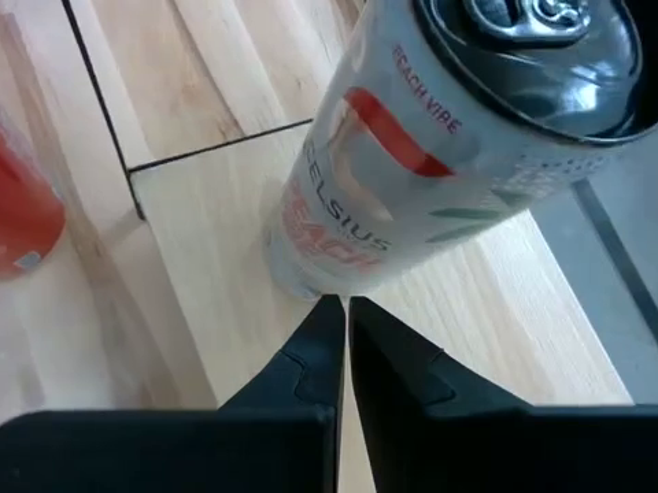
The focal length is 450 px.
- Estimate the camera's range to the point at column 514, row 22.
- 9.1 centimeters
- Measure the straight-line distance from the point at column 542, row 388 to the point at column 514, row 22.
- 19.7 centimeters
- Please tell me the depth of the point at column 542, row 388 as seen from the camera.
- 23.1 centimeters
